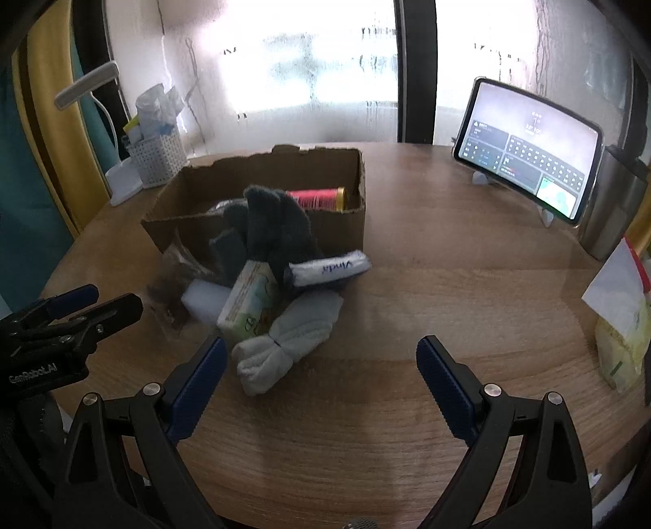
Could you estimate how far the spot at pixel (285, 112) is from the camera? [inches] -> 19.1 inches
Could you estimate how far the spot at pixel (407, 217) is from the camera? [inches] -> 11.3 inches
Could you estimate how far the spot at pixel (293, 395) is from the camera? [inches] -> 6.6 inches
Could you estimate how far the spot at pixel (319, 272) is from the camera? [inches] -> 6.2 inches
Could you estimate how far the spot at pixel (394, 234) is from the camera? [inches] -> 10.6 inches
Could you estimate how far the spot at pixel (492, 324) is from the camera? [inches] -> 7.2 inches
